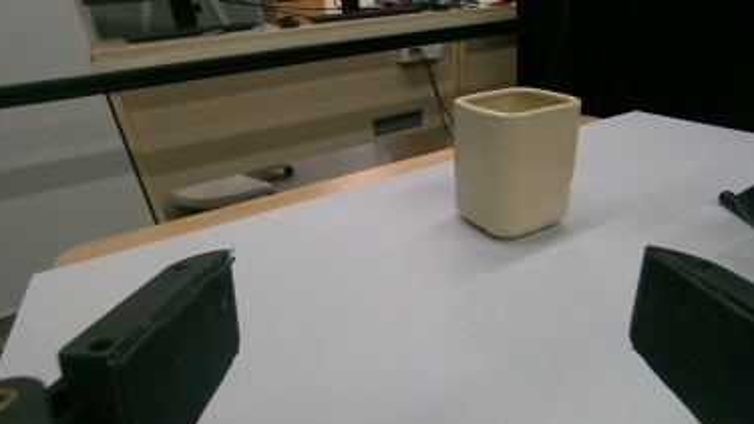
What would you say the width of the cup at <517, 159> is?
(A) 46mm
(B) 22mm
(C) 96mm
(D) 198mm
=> C
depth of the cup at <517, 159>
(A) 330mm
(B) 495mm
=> A
